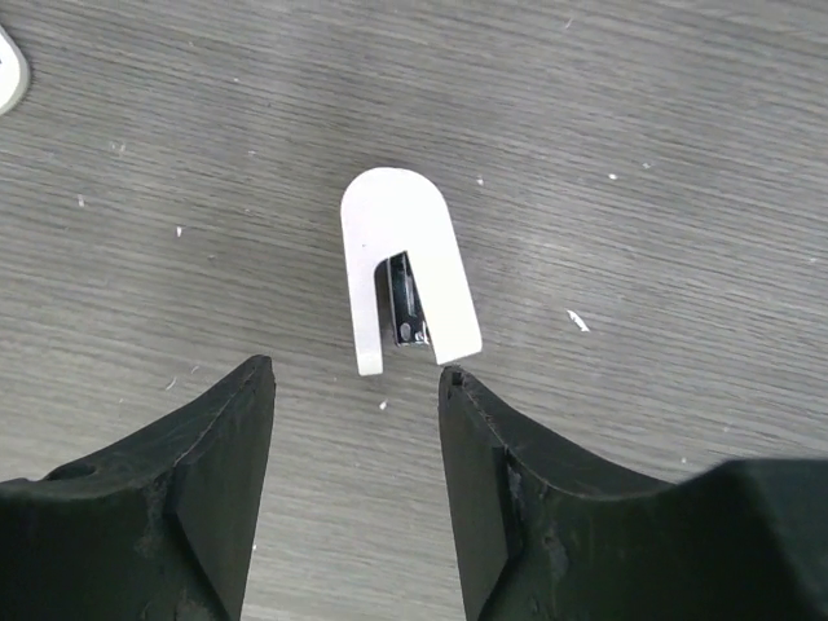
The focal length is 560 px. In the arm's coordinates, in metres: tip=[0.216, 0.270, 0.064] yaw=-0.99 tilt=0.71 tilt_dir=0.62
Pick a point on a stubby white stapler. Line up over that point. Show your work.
Stubby white stapler: pixel (395, 214)
Going straight down, the gripper lands at: (358, 350)
Gap right in the picture ≈ 0.011 m
Gap up in the picture ≈ 0.042 m
Picture right, in the arm's axes = (cos(yaw), sin(yaw)) = (cos(-0.99), sin(-0.99)) = (0.549, -0.836)
Picture up, in the arm's axes = (-sin(yaw), cos(yaw)) = (0.836, 0.549)
Move = gap right × picture right + gap up × picture up = 0.011 × (0.549, -0.836) + 0.042 × (0.836, 0.549) = (0.041, 0.014) m
New position = tip + move = (0.216, 0.270) + (0.041, 0.014) = (0.257, 0.284) m
Length of the move = √(0.041² + 0.014²) = 0.043 m
Lined up to begin with (within 0.02 m)? 0.043 ≥ 0.02, so no
